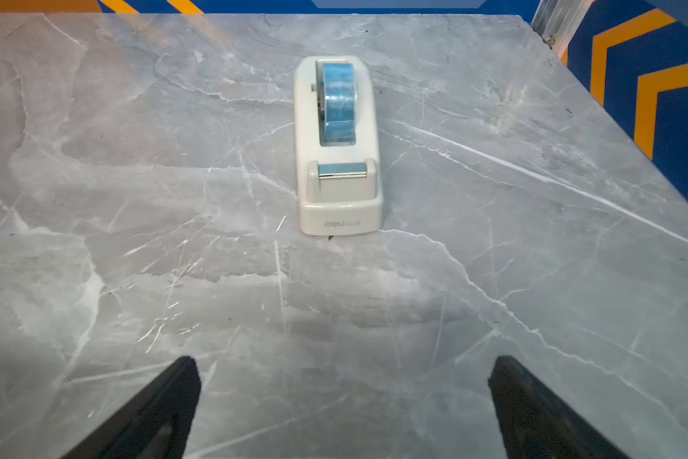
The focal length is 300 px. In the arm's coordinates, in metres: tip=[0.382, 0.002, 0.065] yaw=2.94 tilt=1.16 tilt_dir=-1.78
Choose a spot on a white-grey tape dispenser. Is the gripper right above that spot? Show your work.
White-grey tape dispenser: pixel (338, 147)
Going straight down, the gripper lands at: (338, 401)
Offset right in the image ≈ 0.000 m
Offset up in the image ≈ 0.119 m
Image right, in the arm's axes = (cos(yaw), sin(yaw)) = (cos(2.94), sin(2.94)) = (-0.980, 0.200)
Image up, in the arm's axes = (-sin(yaw), cos(yaw)) = (-0.200, -0.980)
Move = offset right × image right + offset up × image up = 0.000 × (-0.980, 0.200) + 0.119 × (-0.200, -0.980) = (-0.024, -0.117) m
New position = tip + move = (0.382, 0.002) + (-0.024, -0.117) = (0.358, -0.115) m
Distance to move = √((-0.024)² + (-0.117)²) = 0.119 m
Lined up (within 0.02 m)? 0.119 ≥ 0.02, so no
